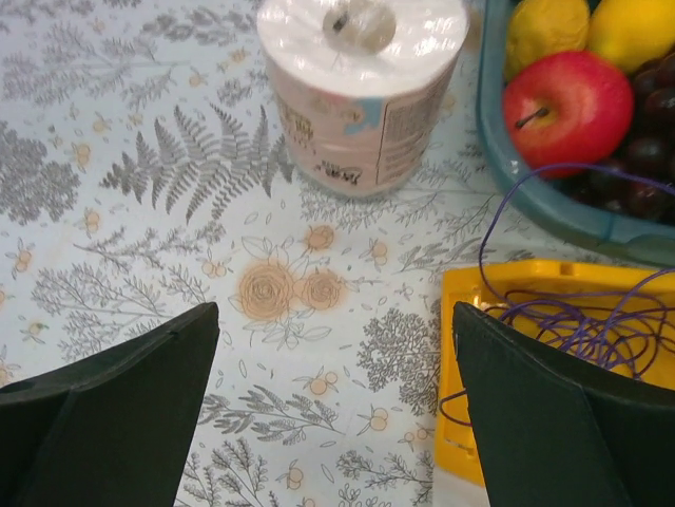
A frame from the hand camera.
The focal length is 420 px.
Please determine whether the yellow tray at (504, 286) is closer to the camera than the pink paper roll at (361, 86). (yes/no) no
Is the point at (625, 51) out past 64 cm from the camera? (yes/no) no
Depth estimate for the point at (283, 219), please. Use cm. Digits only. 31.6
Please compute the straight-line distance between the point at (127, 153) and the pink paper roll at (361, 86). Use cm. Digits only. 22.6
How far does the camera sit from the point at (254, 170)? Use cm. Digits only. 32.5
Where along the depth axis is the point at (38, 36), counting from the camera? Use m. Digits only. 0.365
